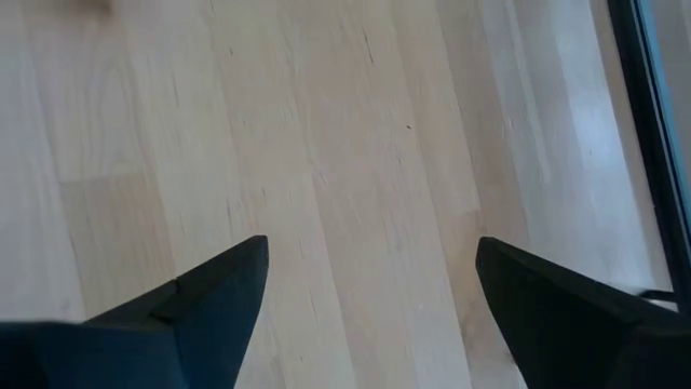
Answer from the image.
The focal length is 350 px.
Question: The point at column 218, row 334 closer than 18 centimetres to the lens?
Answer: yes

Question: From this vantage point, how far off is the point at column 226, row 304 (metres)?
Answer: That's 0.077 metres.

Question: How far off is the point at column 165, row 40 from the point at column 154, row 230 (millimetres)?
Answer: About 116 millimetres, straight-line.

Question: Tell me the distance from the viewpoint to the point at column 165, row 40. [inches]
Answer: Its depth is about 8.5 inches.

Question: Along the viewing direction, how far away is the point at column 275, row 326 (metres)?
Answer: Roughly 0.224 metres.

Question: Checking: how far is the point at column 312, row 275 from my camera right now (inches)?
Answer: Close to 9.3 inches.

